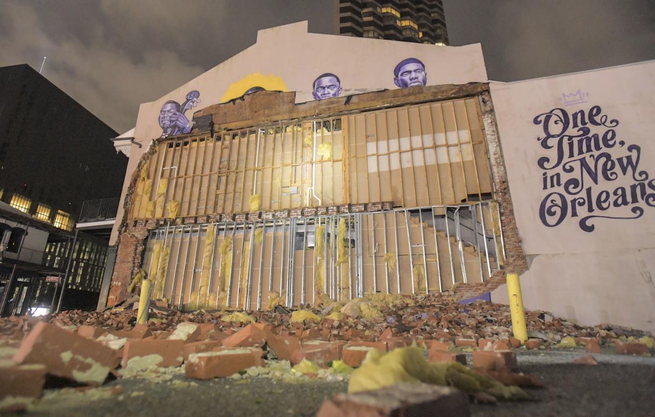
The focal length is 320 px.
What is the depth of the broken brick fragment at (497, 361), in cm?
240.6
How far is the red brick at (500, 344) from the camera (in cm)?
345.7
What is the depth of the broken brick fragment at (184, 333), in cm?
334.4
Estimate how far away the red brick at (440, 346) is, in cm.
349.0
